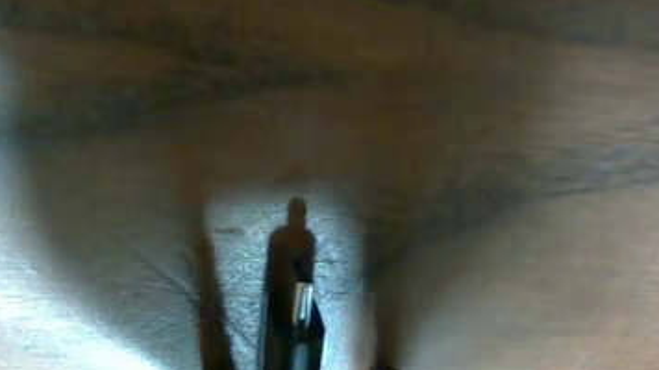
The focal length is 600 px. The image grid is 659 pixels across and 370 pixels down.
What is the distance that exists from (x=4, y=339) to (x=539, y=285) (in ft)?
0.249

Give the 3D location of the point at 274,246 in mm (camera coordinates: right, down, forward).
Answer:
(-7, 8, 77)

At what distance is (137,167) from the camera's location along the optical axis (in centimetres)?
6.9

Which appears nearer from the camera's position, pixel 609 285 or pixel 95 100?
pixel 95 100

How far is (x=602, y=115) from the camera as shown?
0.238ft

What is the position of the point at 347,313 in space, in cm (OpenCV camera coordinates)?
(0.2, 1.8, 8.5)

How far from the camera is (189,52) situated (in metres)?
0.063

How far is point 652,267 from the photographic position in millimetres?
87

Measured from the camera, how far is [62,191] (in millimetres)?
69

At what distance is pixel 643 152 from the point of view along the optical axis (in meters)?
0.076

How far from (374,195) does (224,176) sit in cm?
1.9

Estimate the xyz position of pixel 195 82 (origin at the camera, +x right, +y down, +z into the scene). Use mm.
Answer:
(-15, -11, 65)

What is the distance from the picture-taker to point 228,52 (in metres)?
0.064

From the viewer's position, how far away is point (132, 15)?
60 mm

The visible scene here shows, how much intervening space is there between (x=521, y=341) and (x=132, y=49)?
0.070 meters

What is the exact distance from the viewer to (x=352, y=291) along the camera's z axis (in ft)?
0.273

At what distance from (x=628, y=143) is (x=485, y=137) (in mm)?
17

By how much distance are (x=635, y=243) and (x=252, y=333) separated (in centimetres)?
5.4

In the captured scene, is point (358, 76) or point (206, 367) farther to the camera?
point (206, 367)

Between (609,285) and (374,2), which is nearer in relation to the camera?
(374,2)

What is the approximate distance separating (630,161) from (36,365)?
8.5 centimetres
